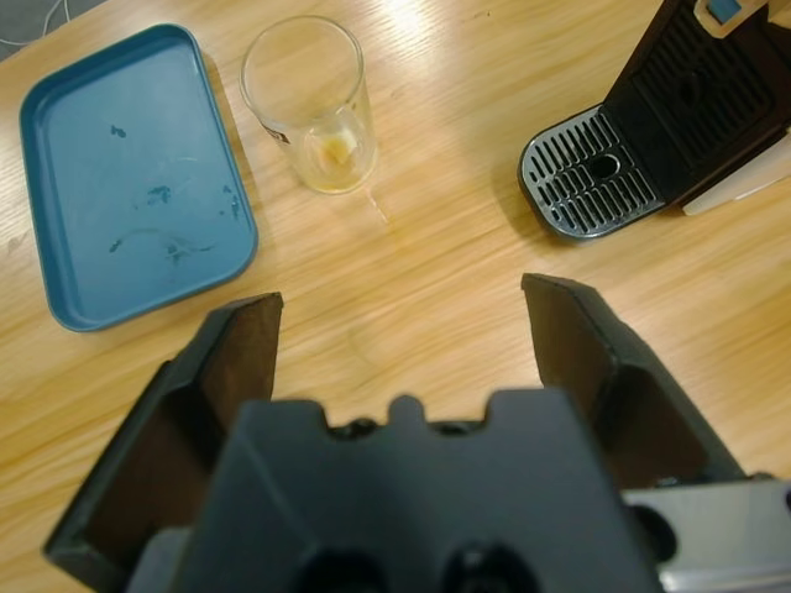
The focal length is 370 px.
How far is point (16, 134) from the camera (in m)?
0.309
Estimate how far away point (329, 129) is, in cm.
20.8
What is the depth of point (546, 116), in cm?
27.6
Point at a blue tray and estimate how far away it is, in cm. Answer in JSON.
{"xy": [143, 222], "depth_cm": 28.7}
